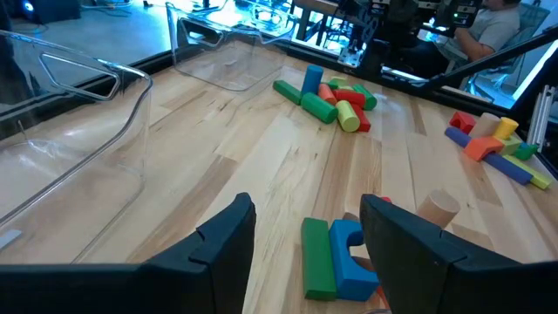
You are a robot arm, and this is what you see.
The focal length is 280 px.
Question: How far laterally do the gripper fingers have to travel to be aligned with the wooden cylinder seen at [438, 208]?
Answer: right by 137 mm

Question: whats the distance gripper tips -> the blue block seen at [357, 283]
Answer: roughly 143 mm

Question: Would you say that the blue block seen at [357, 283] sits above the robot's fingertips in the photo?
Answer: no

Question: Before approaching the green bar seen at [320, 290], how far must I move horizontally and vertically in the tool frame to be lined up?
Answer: right by 20 mm; down by 117 mm

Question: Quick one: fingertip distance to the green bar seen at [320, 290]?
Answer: roughly 141 mm

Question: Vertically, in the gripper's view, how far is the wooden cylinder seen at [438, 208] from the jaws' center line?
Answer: down by 77 mm

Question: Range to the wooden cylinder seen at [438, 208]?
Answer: roughly 263 mm

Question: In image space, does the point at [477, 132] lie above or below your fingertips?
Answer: above

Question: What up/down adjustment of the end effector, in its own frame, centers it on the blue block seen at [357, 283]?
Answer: down by 110 mm

